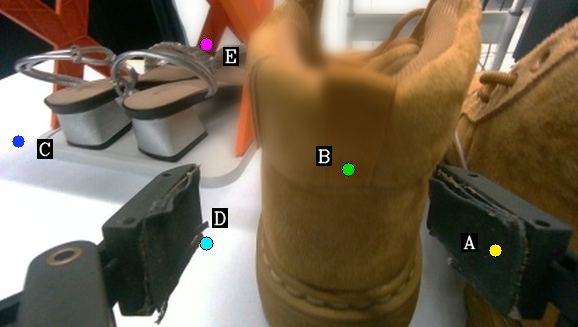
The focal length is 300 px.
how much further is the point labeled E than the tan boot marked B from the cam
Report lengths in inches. 14.8 inches
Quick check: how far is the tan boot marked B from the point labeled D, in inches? 6.3 inches
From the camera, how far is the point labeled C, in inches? 13.3 inches
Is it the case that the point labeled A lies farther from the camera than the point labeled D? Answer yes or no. no
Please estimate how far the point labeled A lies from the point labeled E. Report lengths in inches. 18.4 inches
